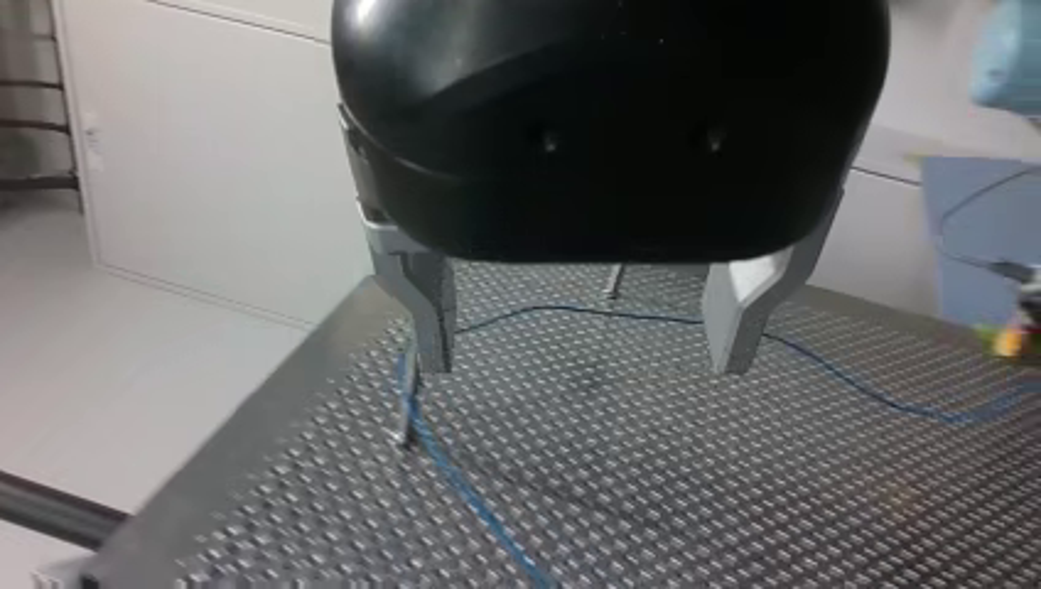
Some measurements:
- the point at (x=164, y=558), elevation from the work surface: 0 mm
